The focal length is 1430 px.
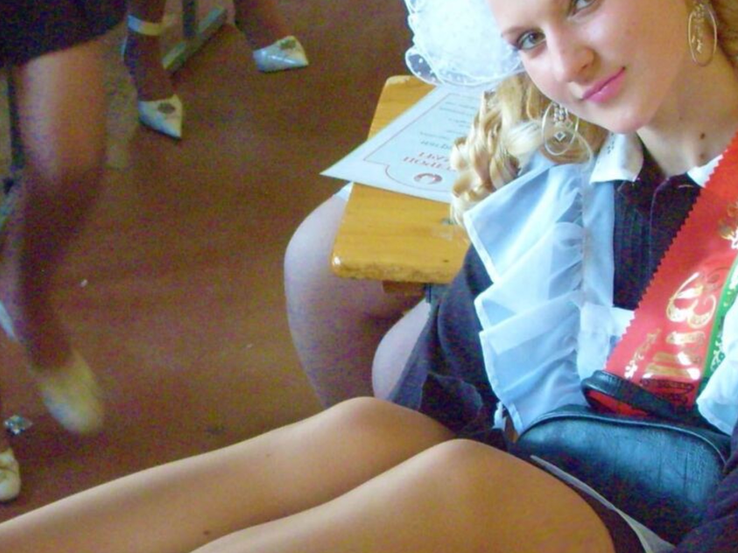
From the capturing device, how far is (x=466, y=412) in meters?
1.44

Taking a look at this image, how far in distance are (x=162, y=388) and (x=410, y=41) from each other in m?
1.55

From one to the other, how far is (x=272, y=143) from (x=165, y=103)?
0.28m

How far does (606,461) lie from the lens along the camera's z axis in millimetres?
1298

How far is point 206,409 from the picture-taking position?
2529 millimetres

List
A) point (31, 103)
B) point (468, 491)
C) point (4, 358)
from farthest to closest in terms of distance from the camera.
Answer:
1. point (4, 358)
2. point (31, 103)
3. point (468, 491)

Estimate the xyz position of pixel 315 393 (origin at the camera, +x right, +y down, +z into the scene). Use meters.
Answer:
(-0.09, 0.20, 2.51)

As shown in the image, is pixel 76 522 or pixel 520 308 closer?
pixel 76 522

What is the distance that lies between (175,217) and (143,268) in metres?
0.21

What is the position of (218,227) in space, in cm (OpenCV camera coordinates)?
(-32, -10, 308)

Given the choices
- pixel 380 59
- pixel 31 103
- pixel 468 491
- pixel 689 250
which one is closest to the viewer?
pixel 468 491

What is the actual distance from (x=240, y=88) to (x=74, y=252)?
32.4 inches

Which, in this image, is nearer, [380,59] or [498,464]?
[498,464]

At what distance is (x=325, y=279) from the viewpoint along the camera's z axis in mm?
1984

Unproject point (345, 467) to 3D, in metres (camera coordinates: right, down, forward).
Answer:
(-0.02, 0.17, 1.25)

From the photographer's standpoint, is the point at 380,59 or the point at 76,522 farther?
the point at 380,59

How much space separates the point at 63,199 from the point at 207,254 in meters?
0.80

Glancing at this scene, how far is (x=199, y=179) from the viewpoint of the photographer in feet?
10.7

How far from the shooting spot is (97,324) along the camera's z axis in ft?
9.10

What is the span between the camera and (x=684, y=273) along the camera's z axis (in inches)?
52.3

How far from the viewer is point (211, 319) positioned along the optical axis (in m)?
2.78

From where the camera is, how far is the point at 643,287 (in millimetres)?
1392

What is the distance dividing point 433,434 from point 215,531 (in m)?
0.26
